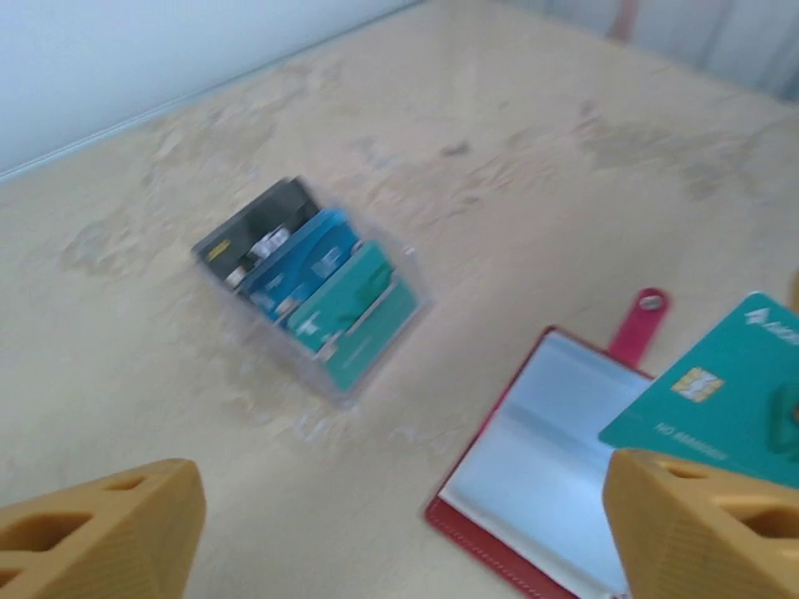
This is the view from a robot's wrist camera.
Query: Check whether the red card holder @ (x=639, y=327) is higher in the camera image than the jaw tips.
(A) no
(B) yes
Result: B
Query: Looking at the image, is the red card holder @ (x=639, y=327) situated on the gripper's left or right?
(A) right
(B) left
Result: A
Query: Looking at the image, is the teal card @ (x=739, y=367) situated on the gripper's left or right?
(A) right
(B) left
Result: A
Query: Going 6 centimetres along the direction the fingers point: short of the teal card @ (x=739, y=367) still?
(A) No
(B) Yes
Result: A
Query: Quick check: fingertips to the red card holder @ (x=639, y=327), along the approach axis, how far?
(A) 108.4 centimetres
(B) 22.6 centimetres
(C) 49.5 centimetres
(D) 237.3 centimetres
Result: B
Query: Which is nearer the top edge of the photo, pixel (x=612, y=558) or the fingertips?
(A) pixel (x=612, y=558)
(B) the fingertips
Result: B
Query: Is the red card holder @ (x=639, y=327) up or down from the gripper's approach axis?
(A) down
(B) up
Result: A
